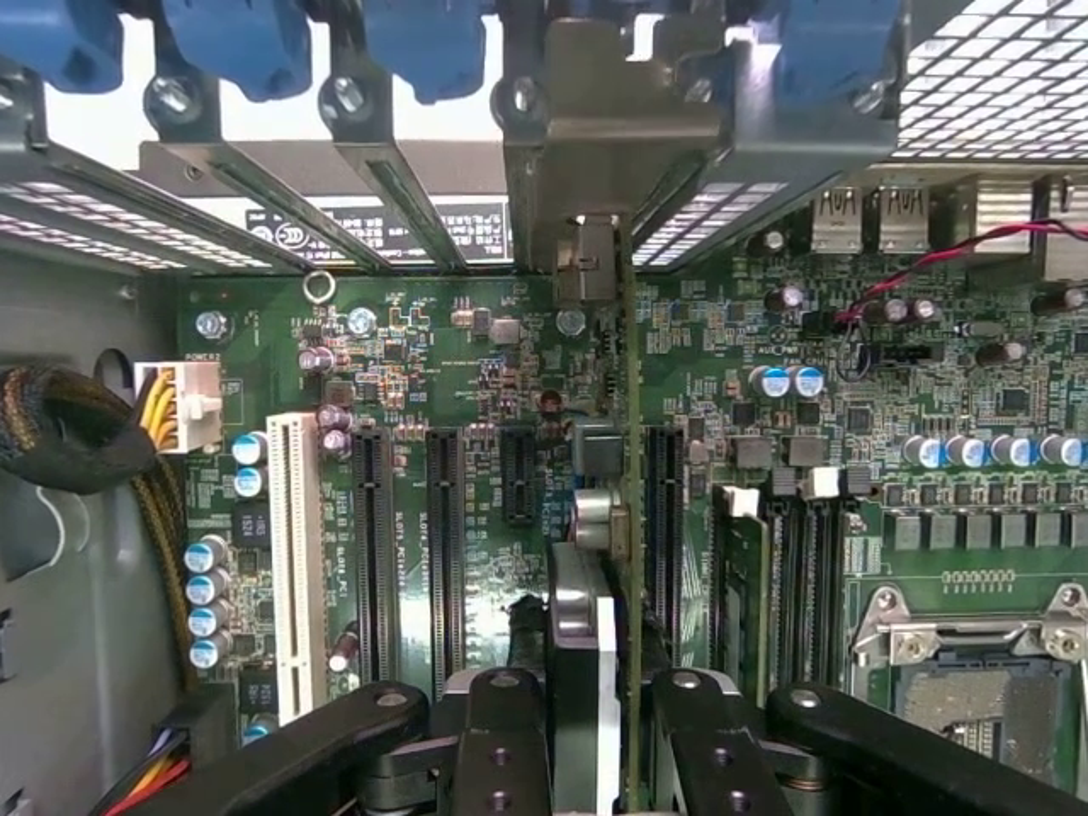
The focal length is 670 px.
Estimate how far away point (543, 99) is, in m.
0.08
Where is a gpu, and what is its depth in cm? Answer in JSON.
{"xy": [587, 587], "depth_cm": 12.5}
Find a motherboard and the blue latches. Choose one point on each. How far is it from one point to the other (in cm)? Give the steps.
Motherboard: at (459, 349), depth: about 18.8 cm
Blue latches: at (255, 43), depth: about 6.7 cm
Offset in the image plane: about 2.0 cm
Depth offset = 18.8 - 6.7 = 12.1 cm
Total distance = sqrt(offset in the image plane^2 + depth offset^2) = sqrt(2.0^2 + 12.1^2) = 12.3 cm
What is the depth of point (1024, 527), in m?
0.19
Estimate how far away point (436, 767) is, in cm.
9.2
